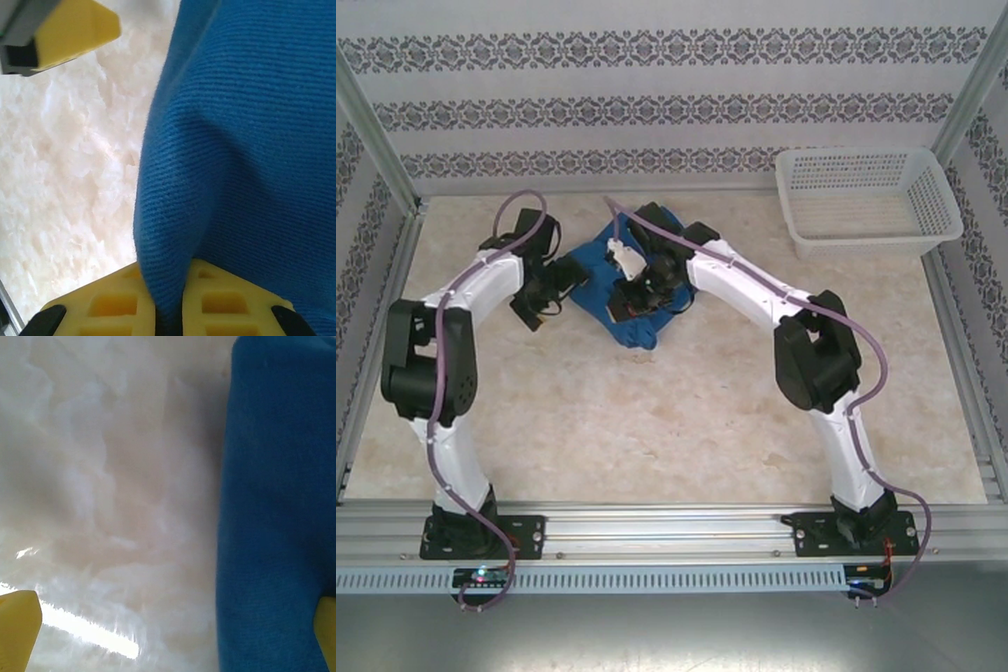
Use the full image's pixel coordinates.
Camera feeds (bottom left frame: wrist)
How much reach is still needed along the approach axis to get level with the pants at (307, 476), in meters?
0.017 m
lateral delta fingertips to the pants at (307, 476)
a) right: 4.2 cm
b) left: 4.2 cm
a
